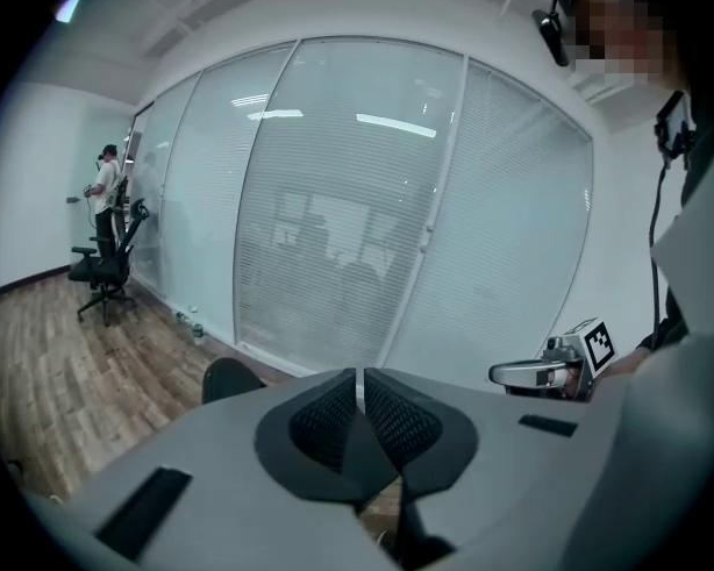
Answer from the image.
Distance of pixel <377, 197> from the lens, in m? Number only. 0.842
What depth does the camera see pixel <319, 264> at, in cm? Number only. 99.1
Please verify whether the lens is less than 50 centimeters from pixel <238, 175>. No.
